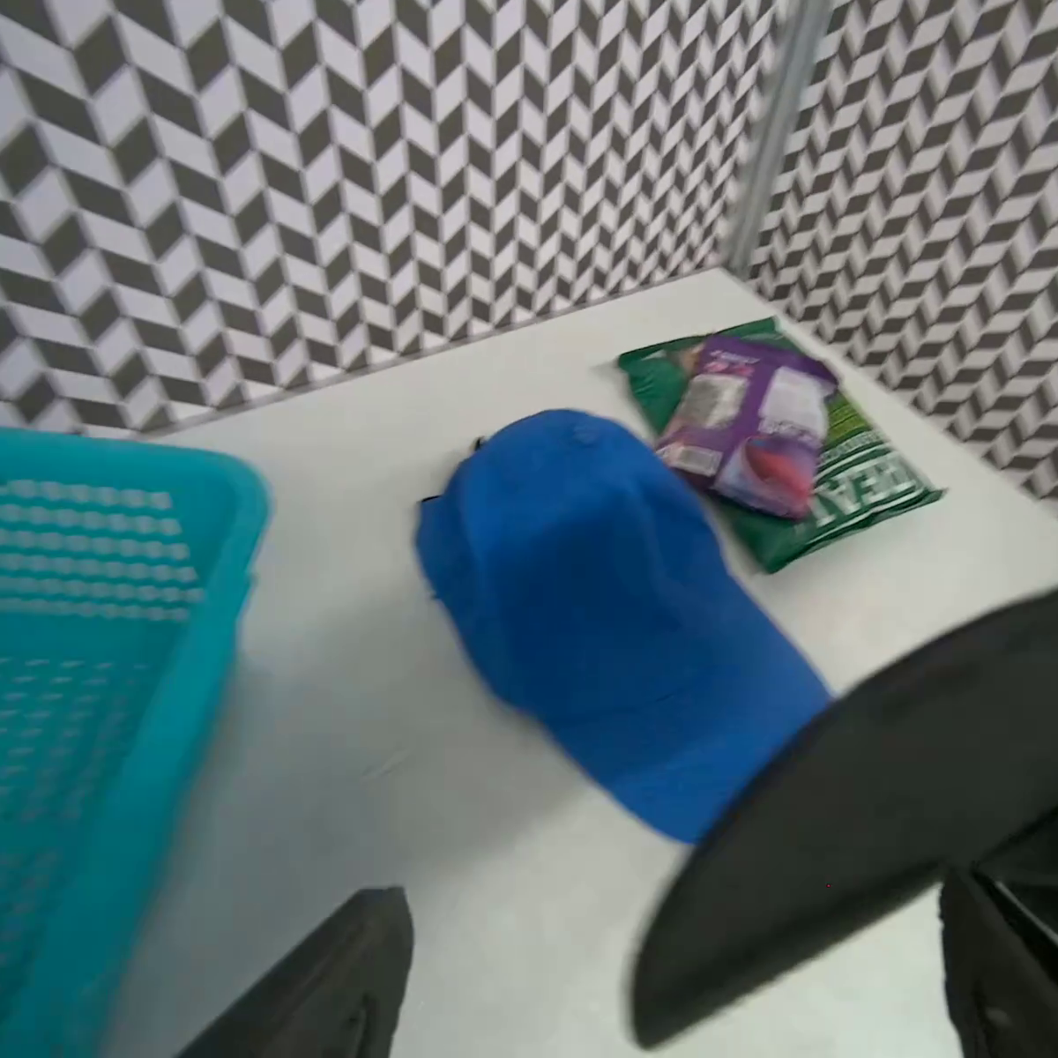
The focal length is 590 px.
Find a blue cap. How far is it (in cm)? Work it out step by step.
Location: (594, 606)
Opposite edges: (520, 713), (706, 519)
Apparent span = sqrt((706 - 520)^2 + (713 - 519)^2) = 269 px
Actual span ≈ 16.6 cm
Distance = focal length * actual span / apparent span = 590 * 16.6 / 269 = 36.4 cm
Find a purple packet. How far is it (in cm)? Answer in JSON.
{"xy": [751, 429], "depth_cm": 47.3}
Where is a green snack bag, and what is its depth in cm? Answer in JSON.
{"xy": [853, 495], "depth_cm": 46.5}
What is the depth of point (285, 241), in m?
0.419
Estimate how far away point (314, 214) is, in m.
0.421
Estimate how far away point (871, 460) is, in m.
0.485
